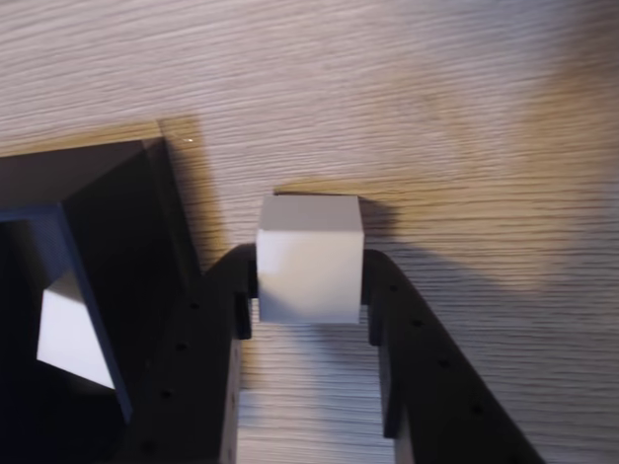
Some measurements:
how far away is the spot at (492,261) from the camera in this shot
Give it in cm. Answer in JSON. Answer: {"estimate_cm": 13.1}
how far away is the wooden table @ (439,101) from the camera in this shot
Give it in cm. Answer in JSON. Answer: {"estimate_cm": 12.5}
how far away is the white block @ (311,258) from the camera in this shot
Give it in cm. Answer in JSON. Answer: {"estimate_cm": 11.4}
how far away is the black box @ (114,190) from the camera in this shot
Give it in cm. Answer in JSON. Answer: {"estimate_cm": 12.4}
